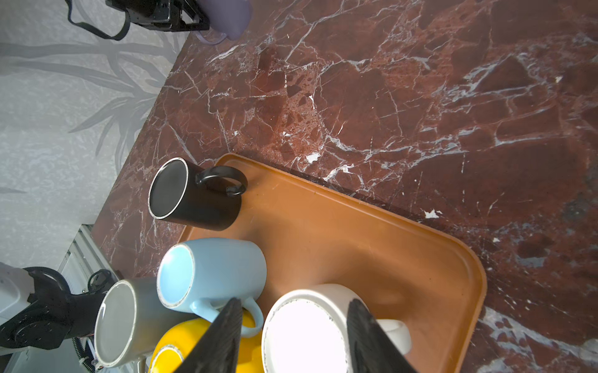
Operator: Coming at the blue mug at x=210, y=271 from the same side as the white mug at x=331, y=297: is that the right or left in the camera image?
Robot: right
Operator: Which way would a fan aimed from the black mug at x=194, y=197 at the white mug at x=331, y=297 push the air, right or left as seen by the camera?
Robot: right
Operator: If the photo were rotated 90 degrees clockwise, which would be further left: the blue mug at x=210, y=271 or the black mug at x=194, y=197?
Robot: the blue mug
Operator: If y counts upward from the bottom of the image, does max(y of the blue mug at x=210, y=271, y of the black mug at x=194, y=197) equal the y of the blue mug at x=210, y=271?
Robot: no
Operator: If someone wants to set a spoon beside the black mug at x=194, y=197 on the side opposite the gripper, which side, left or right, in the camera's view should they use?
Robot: left
